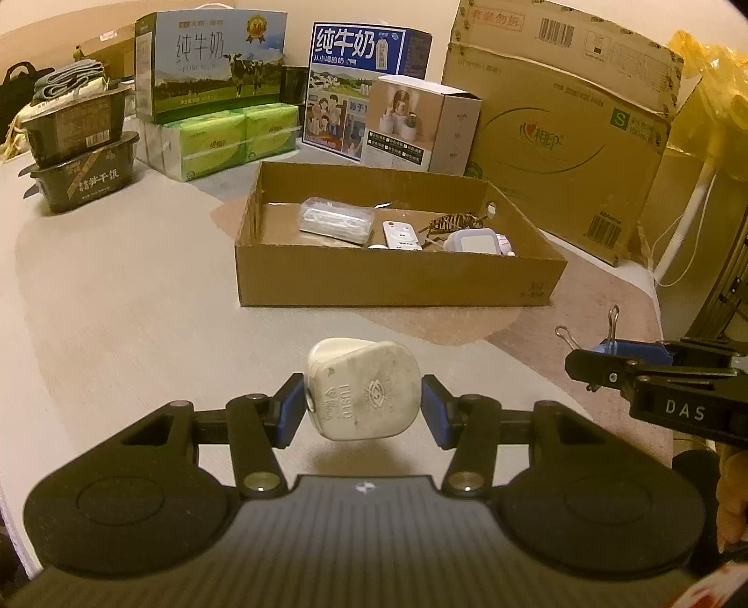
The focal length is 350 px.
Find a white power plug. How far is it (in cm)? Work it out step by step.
Location: (362, 388)
Edges: (362, 339), (362, 440)
Apparent span = 440 - 339 = 101 px
Real span ≈ 4.3 cm
Depth = focal length · real span / apparent span = 350 · 4.3 / 101 = 14.9 cm
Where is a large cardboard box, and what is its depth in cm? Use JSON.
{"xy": [561, 126], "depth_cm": 44.1}
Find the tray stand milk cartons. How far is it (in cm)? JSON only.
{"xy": [210, 61], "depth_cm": 45.3}
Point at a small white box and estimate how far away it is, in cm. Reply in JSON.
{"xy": [420, 124], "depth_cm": 45.4}
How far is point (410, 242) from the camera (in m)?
0.401
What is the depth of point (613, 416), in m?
0.259
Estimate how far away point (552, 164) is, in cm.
48.3
